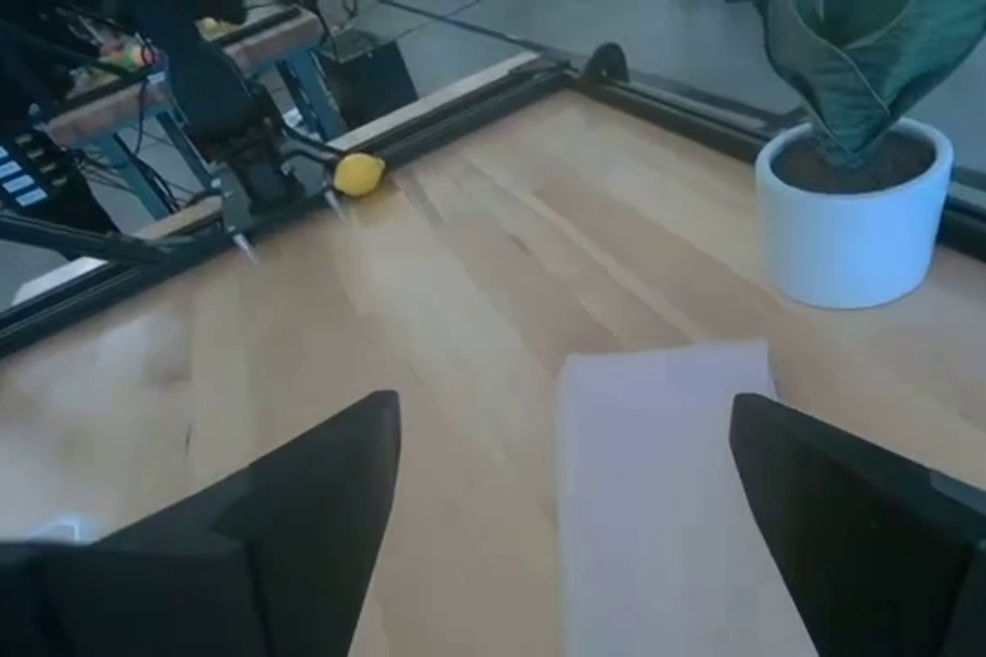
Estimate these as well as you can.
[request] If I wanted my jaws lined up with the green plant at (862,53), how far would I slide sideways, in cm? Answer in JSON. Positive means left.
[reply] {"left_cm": -13.2}
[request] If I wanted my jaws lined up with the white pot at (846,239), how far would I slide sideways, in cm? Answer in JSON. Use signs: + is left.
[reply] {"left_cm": -15.6}
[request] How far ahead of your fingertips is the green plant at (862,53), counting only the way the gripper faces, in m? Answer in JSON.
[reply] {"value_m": 0.180}
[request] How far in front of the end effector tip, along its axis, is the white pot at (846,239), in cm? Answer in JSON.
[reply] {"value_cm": 21.1}
